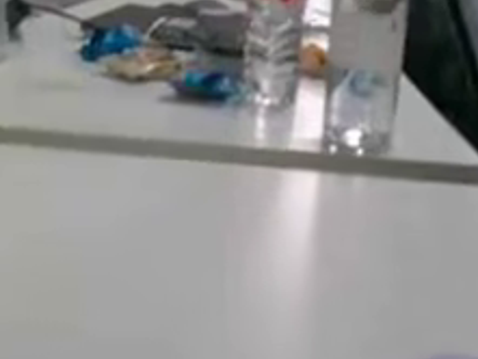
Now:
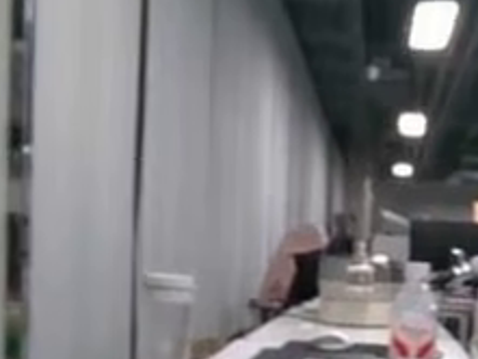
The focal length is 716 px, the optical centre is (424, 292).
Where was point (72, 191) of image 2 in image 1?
out of view
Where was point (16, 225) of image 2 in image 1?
out of view
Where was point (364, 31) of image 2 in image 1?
out of view
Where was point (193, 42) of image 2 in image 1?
out of view
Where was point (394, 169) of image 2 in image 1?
out of view
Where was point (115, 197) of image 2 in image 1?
out of view
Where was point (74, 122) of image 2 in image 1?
out of view
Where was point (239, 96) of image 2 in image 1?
out of view
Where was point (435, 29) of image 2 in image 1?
out of view
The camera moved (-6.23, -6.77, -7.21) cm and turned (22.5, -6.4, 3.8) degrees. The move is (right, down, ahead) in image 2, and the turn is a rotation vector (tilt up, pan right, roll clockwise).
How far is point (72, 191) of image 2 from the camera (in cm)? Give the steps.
Match in image 1: out of view, so can't triangulate
Estimated depth ≈ 239.2 cm
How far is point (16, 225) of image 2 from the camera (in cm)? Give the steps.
Match in image 1: out of view, so can't triangulate
Estimated depth ≈ 72.7 cm
